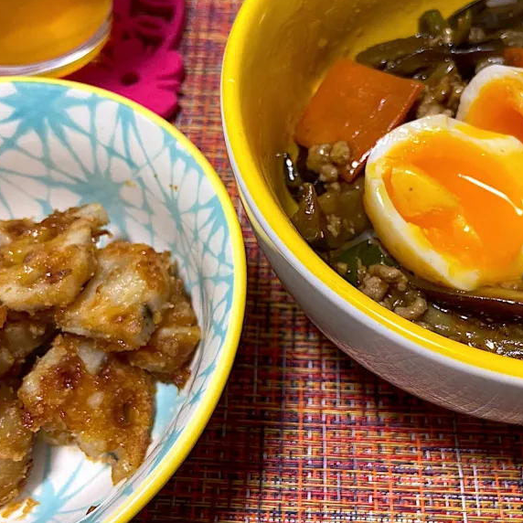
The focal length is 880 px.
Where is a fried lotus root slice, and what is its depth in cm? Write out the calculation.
Pixel: (91, 402)
Opposite edges: (37, 360), (148, 446)
Size in pixels = √((148 - 37)² + (446 - 360)²) = 140 px
True size ≈ 3.5 cm
Depth = focal length × true size / size in pixels = 880 × 3.5 / 140 = 22.0 cm
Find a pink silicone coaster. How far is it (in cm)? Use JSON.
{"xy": [132, 35], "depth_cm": 30.5}
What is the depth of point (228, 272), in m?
0.219
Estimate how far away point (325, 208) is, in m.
0.237
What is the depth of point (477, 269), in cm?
22.1
